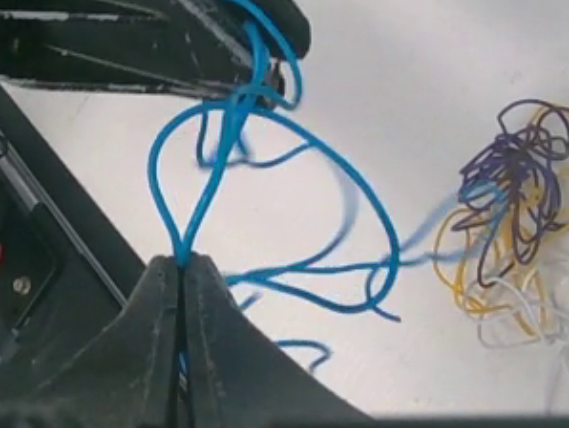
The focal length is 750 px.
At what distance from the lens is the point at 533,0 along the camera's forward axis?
15.69 inches

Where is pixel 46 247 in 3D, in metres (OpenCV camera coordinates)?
(-0.179, 0.025, 0.545)

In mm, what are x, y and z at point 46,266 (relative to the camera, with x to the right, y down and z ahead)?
(-177, 39, 541)

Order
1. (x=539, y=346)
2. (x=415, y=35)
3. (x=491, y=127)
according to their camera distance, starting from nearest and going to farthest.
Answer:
(x=539, y=346) < (x=491, y=127) < (x=415, y=35)

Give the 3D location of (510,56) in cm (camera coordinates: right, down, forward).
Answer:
(11.6, -8.2, 39.9)

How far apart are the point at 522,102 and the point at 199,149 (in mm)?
203

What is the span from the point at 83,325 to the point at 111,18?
0.36m

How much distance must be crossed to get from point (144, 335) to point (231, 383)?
0.066 ft

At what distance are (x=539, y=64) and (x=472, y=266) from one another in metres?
0.11

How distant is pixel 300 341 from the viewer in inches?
16.92

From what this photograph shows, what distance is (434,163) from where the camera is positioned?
0.41 metres

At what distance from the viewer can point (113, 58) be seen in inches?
7.90

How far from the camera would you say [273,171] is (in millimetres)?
462

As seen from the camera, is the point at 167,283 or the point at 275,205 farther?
the point at 275,205

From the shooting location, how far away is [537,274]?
1.220 ft

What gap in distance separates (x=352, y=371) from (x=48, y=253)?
0.837ft

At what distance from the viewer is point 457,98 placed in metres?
0.41

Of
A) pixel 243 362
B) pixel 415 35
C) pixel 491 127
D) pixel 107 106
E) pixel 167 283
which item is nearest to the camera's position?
pixel 243 362

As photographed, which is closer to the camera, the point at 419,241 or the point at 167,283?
the point at 167,283

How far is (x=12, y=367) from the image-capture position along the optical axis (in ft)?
1.79

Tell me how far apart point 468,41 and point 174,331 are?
348mm

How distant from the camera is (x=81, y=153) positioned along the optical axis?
0.56m

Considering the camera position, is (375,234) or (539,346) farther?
(375,234)
